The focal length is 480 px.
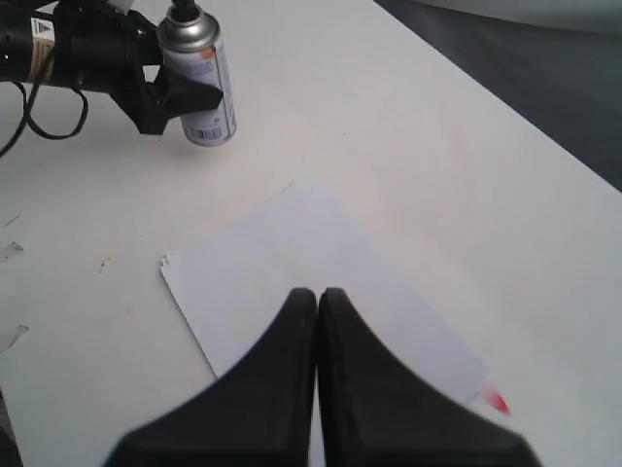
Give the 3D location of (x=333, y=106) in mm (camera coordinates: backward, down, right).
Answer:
(-706, -159, 35)

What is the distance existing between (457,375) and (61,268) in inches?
18.56

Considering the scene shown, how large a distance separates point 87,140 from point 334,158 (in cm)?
36.1

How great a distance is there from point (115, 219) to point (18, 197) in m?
0.149

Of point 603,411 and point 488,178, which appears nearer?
point 603,411

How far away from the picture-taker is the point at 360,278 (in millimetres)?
550

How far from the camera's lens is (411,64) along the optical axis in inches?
29.25

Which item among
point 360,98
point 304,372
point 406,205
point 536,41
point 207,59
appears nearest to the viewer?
point 304,372

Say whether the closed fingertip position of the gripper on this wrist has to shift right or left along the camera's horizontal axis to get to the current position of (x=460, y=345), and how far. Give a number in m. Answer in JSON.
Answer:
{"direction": "right", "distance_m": 0.154}

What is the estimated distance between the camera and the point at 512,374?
484 millimetres

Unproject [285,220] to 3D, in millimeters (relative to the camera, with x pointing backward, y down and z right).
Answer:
(-600, 7, -31)

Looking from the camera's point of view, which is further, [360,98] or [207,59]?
[360,98]

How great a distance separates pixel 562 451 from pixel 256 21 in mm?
747

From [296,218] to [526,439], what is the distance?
334 mm

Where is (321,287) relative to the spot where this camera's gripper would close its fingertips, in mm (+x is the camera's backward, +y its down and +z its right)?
(-427, 49, 11)

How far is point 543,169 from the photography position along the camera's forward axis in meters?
0.617

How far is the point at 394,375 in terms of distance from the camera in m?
0.076

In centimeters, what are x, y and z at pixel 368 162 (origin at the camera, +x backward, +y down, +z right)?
(-64.3, -7.0, 7.9)

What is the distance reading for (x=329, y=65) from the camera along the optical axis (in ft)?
2.478

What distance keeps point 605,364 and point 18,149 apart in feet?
2.590

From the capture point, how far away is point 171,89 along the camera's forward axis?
500mm

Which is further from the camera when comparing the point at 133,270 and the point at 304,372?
the point at 133,270

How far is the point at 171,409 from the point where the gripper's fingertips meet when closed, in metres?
0.426

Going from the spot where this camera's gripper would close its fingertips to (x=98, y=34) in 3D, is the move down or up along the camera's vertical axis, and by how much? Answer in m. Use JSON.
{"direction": "up", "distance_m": 0.204}

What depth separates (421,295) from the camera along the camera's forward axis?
0.535m

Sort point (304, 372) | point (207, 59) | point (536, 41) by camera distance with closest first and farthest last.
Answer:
point (304, 372), point (207, 59), point (536, 41)

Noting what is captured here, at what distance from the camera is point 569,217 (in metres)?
0.576
